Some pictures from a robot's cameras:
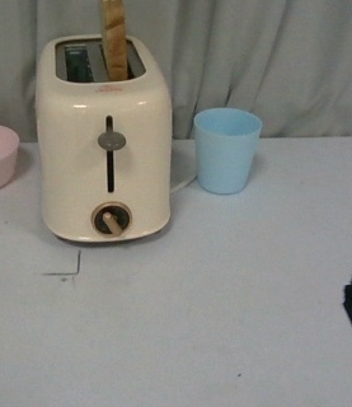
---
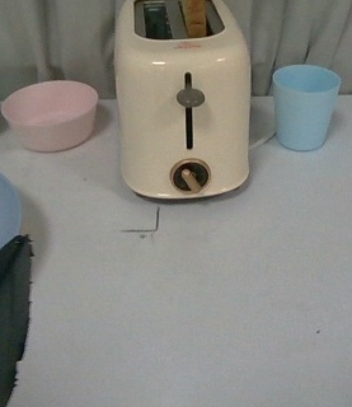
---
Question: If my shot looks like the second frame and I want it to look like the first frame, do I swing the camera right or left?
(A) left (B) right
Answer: (B) right

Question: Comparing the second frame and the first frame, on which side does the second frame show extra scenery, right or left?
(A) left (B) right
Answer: (A) left

